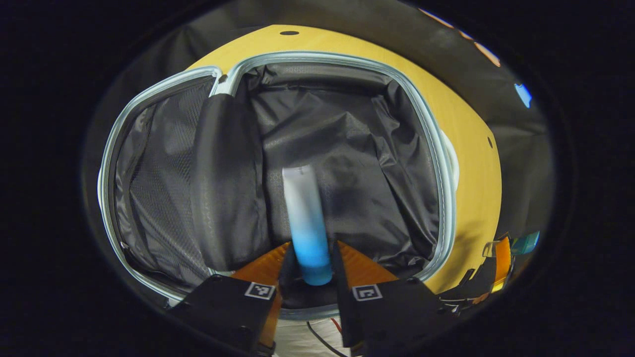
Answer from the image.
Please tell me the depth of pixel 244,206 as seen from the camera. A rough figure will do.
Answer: 4 in
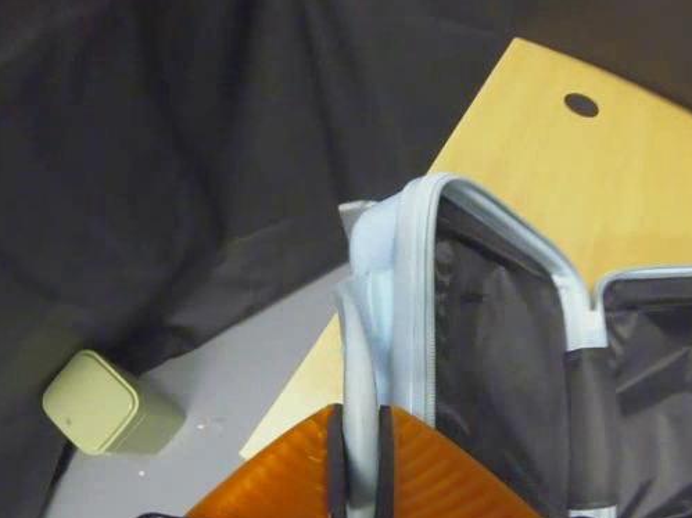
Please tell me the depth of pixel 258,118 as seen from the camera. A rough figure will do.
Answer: 30 in
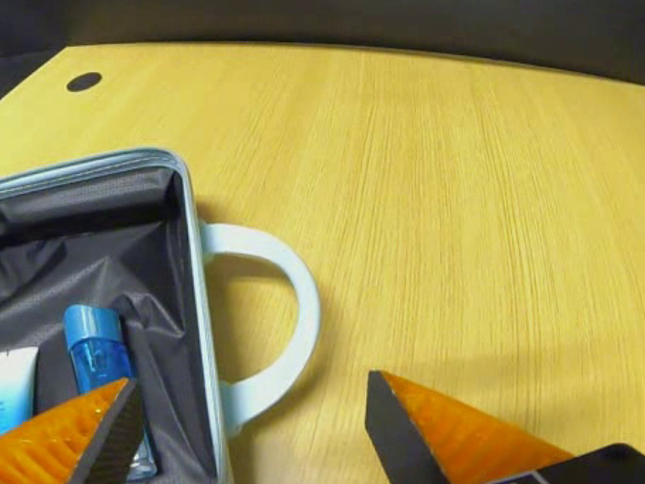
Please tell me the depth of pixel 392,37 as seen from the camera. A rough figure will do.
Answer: 23 in
